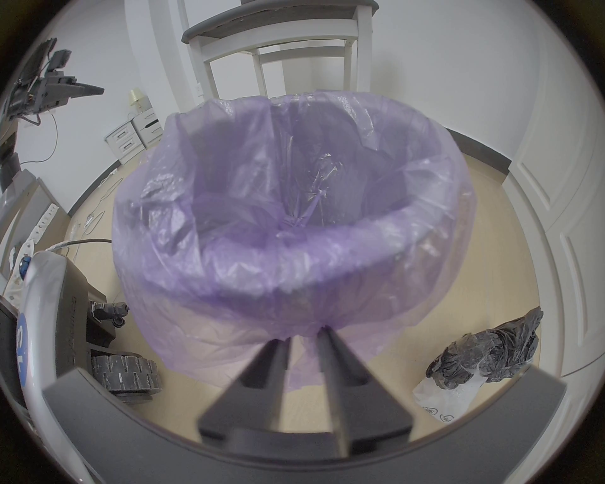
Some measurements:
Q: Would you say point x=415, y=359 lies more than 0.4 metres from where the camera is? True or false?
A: False
